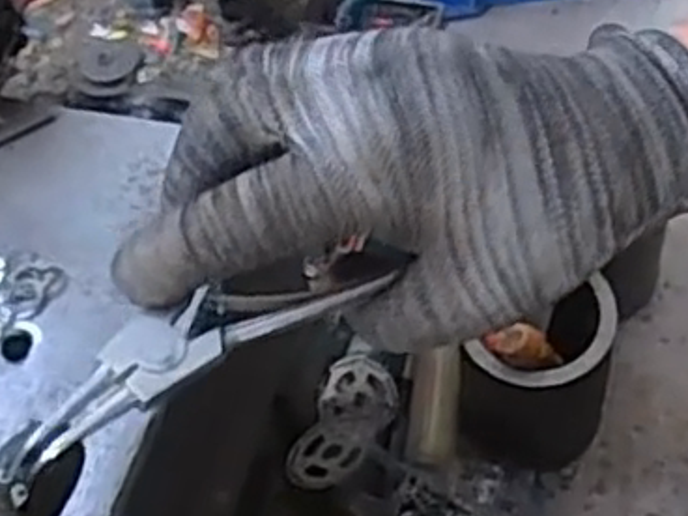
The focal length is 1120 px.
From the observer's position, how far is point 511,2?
1.169m

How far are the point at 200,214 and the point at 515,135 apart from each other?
0.293 feet

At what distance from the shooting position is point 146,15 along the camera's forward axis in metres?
0.690

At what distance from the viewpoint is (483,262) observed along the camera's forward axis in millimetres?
325

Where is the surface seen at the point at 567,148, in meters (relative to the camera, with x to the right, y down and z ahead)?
(0.065, -0.032, 0.321)

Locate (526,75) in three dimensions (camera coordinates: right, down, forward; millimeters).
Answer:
(55, -56, 336)

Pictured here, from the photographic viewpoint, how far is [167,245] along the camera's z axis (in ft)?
1.057

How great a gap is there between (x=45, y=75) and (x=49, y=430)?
1.337 ft

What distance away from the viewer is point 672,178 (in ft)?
1.085

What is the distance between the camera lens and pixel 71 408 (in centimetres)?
32.5

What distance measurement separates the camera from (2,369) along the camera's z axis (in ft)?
1.559

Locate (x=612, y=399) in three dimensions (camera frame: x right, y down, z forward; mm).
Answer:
(217, 116, 898)

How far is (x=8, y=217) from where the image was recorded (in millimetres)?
517

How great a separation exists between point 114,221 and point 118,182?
2.0cm

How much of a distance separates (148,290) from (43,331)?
0.551 feet

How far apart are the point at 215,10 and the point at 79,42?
3.44 inches

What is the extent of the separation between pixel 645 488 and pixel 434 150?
0.625m

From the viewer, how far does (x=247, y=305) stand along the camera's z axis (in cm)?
34.1
